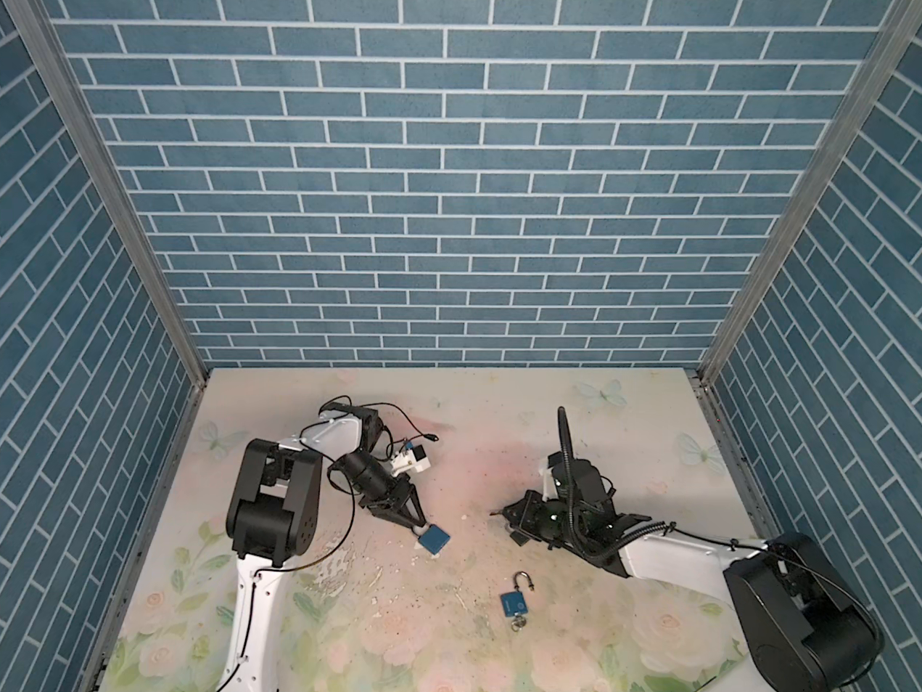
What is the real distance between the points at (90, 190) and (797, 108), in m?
1.148
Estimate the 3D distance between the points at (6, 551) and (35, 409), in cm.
19.4
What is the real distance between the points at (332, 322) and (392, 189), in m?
0.337
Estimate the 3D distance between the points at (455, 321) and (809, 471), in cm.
72.3
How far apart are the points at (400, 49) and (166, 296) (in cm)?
64.9
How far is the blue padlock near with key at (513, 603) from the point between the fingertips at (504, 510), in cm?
15.4
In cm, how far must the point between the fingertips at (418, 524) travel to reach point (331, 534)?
16.2
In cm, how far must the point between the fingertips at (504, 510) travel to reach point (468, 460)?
17.5
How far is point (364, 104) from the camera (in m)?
0.829
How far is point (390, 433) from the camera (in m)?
0.974
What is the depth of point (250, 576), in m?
0.636
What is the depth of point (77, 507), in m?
0.842
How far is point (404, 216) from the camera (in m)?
0.972
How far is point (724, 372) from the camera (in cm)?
123.4
